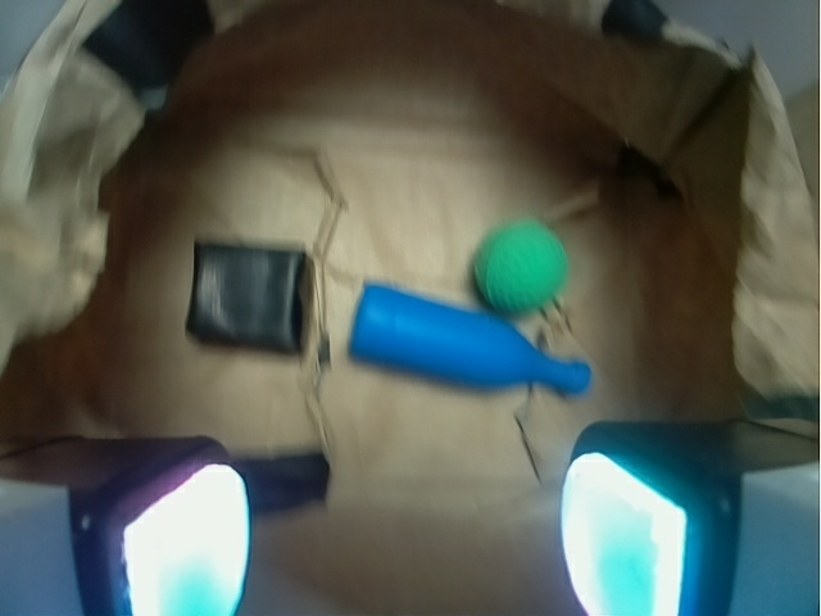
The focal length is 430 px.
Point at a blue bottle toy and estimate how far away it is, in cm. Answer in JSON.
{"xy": [406, 333], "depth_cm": 18.9}
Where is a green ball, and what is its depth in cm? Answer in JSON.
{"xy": [520, 270], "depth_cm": 19.2}
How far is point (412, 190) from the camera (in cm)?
22.2
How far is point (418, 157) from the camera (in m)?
0.223
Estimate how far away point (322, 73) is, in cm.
21.0
